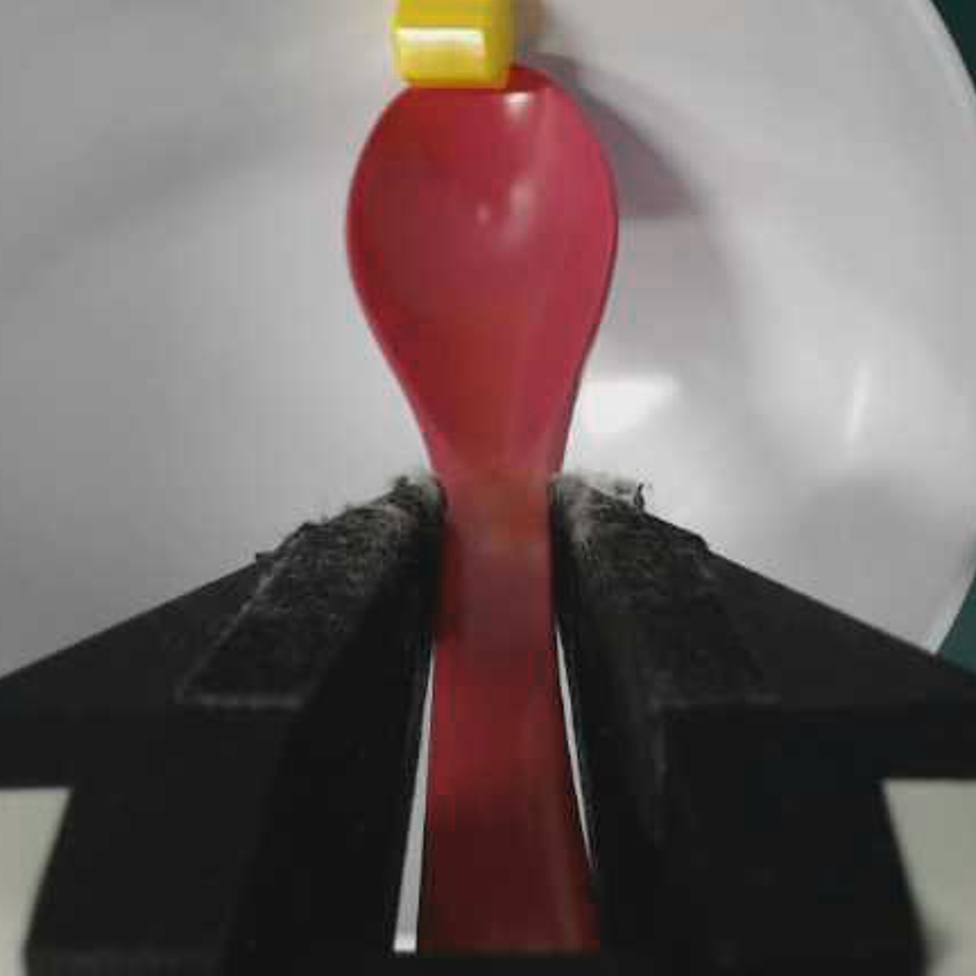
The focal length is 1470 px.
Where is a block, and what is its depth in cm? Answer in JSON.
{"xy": [454, 30], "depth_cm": 19.8}
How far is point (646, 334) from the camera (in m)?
0.233
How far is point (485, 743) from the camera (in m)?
0.152
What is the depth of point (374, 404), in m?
0.238
